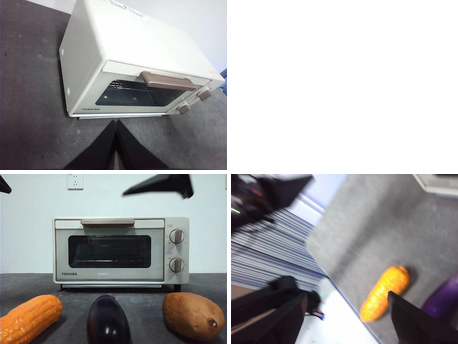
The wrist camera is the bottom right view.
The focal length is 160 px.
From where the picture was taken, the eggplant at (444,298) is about 0.247 meters away.
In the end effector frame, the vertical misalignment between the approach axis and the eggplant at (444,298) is 0.075 meters down.
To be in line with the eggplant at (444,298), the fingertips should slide 0.149 meters right.
